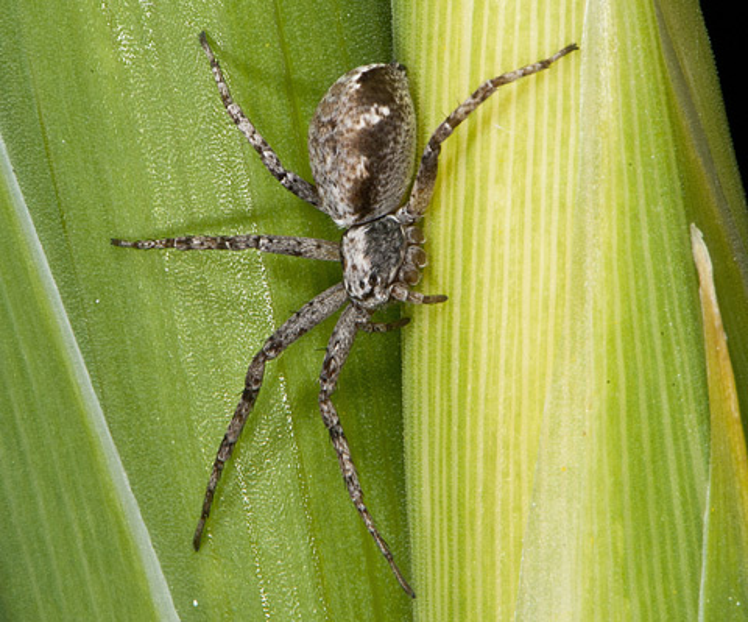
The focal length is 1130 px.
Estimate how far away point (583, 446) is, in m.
0.035
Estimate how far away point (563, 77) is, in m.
0.036
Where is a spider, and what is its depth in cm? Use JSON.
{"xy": [370, 229], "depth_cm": 4.9}
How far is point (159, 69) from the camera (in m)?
0.042
